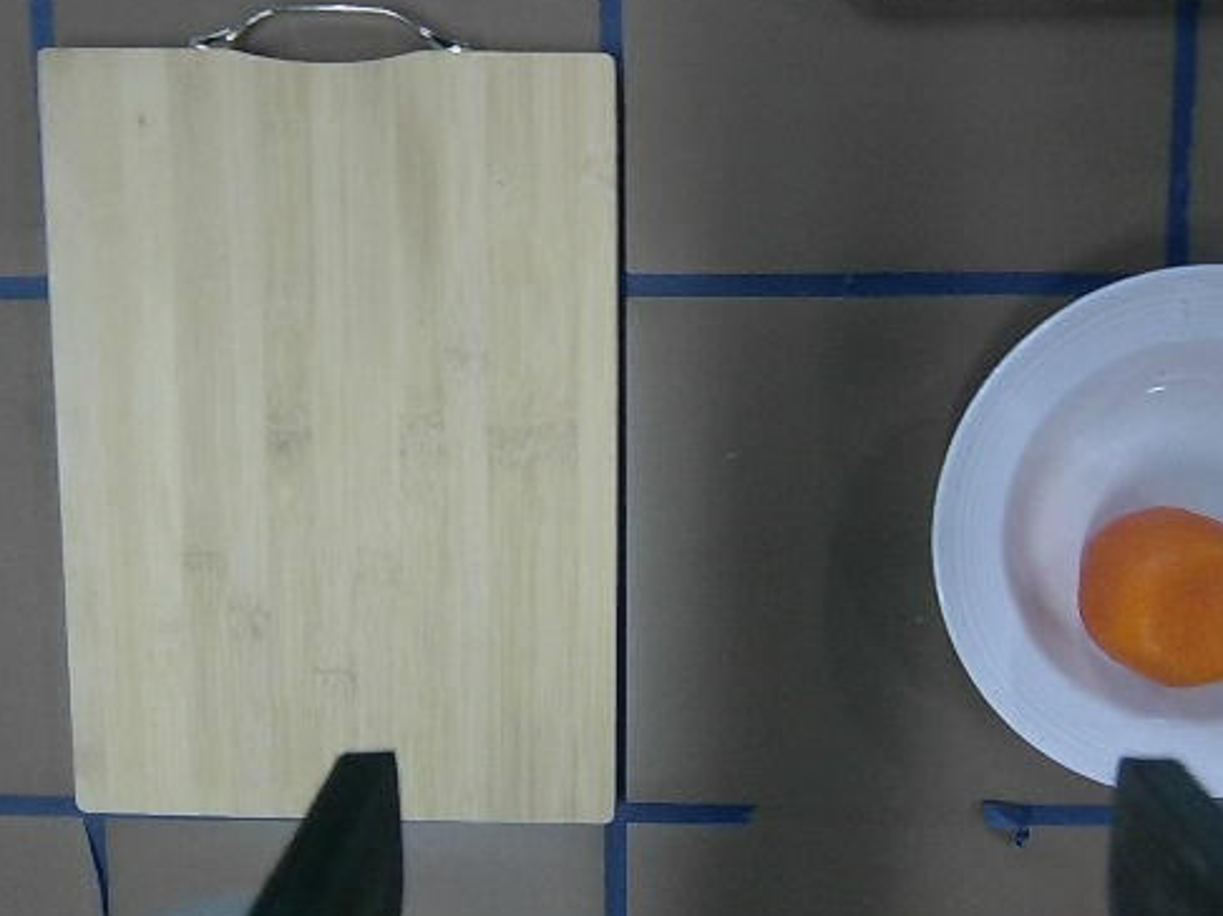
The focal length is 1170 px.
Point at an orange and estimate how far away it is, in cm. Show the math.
Location: (1178, 587)
Edges: (1180, 509), (1180, 685)
Span in pixels = 685 − 509 = 176 px
Actual span ≈ 7.0 cm
Depth = focal length × actual span ÷ span in pixels = 1170 × 7.0 ÷ 176 = 46.5 cm
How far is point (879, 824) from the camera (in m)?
0.530
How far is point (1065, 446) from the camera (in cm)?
49.2
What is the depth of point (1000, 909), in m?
0.534
